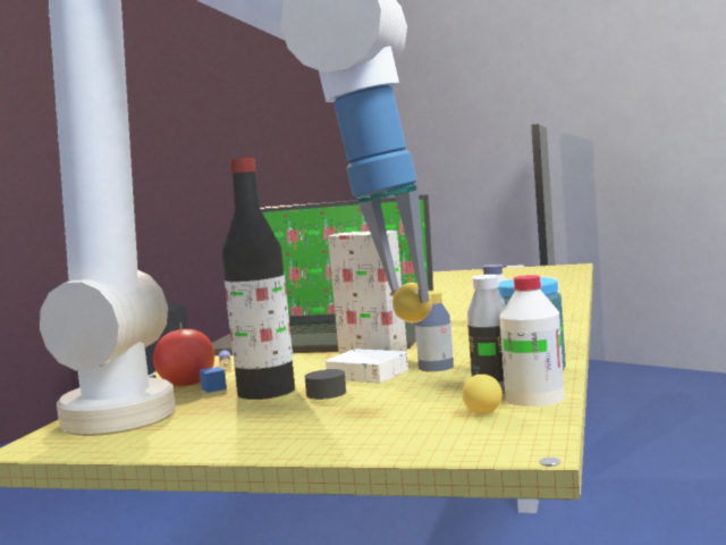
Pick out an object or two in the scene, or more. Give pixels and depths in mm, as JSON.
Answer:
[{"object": "block", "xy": [213, 379], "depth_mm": 1118}, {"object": "bottle", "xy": [486, 328], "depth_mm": 975}, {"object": "box", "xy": [370, 365], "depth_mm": 1089}, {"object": "ball", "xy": [481, 394], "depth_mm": 891}]

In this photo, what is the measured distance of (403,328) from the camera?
3.938 feet

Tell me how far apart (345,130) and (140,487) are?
421mm

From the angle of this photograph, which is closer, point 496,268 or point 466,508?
point 496,268

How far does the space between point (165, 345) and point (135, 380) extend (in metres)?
0.144

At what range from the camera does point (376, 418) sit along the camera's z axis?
0.933 meters

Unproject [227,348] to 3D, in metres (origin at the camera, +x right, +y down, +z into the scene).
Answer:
(-0.217, 0.121, 1.351)

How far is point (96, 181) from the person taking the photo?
37.48 inches

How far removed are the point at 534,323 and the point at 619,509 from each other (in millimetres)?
1921

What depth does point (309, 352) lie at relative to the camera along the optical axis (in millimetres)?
1315

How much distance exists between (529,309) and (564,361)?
0.555ft

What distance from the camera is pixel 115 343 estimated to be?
94.8cm

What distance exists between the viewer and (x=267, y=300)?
1048mm

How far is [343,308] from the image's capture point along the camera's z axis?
121.4 centimetres

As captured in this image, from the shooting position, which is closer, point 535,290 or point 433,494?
point 433,494

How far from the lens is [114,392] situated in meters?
0.983

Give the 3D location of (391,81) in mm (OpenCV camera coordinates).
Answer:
(30, -195, 860)

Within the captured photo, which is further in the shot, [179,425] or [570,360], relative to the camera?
[570,360]
